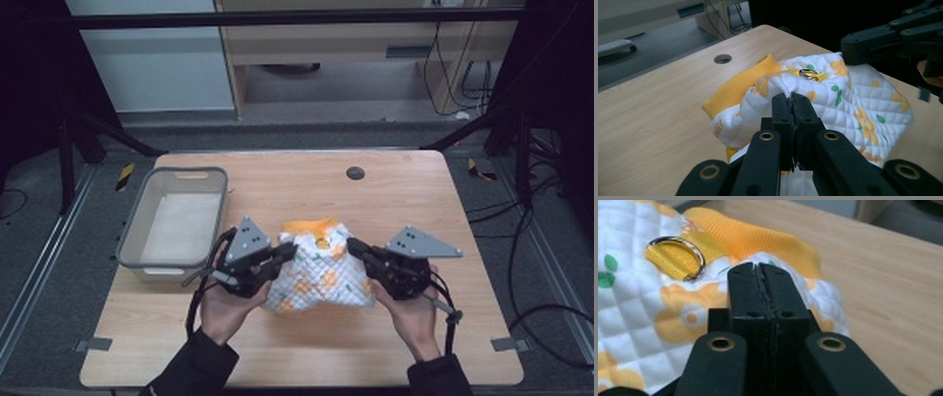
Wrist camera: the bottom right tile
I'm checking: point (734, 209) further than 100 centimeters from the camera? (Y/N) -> N.
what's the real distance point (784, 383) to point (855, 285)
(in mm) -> 345 millimeters.
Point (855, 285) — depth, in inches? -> 16 inches.
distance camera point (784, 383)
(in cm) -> 8 centimeters.
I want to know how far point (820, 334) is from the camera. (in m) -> 0.08 meters.
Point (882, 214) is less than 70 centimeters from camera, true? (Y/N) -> N.
